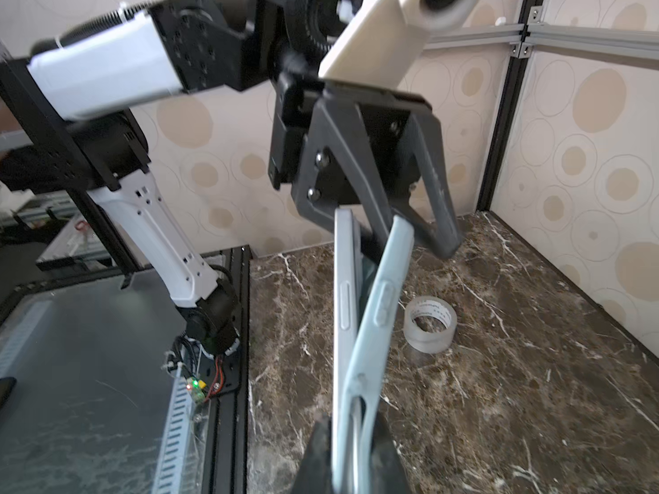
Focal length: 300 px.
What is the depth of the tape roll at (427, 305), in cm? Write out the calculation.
Actual size ≈ 10.5 cm
Edges: (427, 352), (432, 297)
Apparent size = √((432 − 427)² + (352 − 297)²) = 55 px
Depth = focal length × actual size / apparent size = 300 × 10.5 / 55 = 57.3 cm
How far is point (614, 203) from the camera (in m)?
0.587
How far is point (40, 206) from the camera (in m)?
1.015
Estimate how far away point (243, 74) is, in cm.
22.0
